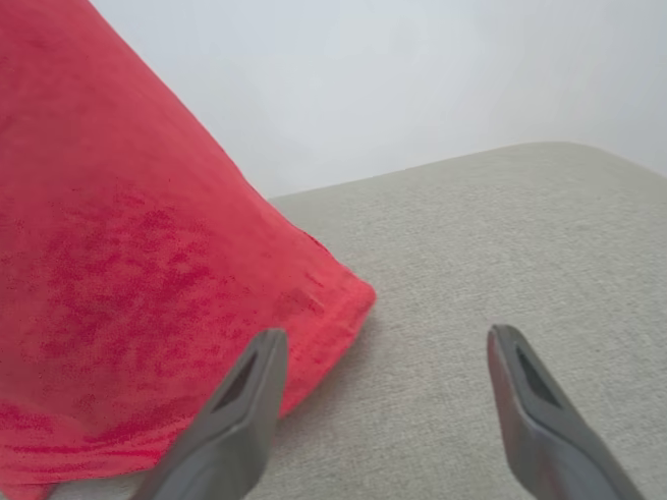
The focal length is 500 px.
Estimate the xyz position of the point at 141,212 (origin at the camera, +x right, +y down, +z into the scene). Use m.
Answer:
(-0.070, -0.013, 0.199)

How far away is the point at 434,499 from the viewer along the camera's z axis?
7.14 inches

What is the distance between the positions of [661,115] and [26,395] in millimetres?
799

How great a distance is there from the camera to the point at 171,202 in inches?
8.03

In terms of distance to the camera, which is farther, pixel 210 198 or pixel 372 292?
pixel 372 292

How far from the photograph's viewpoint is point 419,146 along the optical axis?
68.1 cm

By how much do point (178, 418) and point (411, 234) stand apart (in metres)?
0.206

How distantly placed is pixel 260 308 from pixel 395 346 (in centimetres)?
7.5

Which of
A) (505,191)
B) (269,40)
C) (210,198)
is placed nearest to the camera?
(210,198)

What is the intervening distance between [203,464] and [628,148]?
79.0 cm

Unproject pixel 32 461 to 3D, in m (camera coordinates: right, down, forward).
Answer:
(-0.128, 0.090, 0.217)

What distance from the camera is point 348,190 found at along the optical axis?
48.1 centimetres

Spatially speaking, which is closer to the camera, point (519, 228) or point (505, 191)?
point (519, 228)

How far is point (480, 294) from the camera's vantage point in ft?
0.914

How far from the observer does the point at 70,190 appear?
0.186 metres

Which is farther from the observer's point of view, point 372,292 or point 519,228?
point 519,228

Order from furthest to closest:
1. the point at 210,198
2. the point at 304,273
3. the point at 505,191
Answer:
the point at 505,191 > the point at 304,273 > the point at 210,198

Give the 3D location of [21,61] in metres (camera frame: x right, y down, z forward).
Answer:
(-0.090, -0.054, 0.166)

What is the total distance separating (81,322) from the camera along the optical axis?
7.94 inches

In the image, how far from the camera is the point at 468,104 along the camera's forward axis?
26.18 inches

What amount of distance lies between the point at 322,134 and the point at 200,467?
2.035 ft

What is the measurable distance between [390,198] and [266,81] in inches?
11.18

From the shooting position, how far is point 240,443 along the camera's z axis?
8.3 cm
